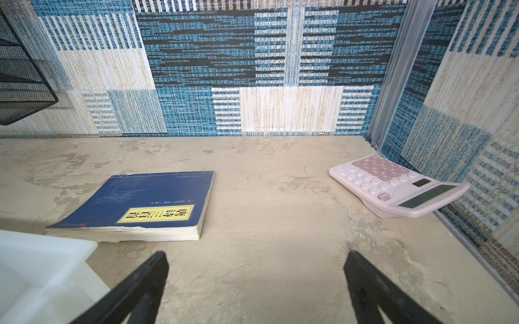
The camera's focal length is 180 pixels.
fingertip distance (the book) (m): 0.232
